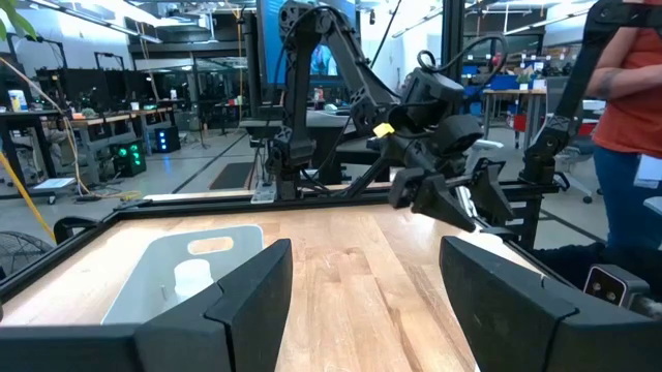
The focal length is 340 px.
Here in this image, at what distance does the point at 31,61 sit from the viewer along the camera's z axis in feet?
11.805

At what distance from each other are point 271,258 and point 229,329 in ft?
0.101

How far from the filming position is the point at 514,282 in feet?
0.235

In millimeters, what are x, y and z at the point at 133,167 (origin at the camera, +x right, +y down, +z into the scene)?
(-2375, -259, 3952)

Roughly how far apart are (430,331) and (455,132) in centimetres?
23.4

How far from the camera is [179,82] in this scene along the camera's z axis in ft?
15.454

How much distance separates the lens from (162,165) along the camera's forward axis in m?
4.278

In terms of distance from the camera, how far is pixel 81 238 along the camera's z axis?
0.578 metres

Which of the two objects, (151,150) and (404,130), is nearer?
(404,130)

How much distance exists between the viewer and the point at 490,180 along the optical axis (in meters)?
0.447

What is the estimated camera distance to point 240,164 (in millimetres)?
3938

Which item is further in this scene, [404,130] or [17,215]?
[17,215]

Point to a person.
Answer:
(631, 103)

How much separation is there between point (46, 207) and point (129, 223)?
3.430 meters

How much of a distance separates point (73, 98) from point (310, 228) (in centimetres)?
397.6

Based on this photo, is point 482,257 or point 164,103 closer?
point 482,257

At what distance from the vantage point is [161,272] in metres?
0.400

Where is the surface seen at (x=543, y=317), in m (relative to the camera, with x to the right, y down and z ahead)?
(0.038, 0.023, 0.061)
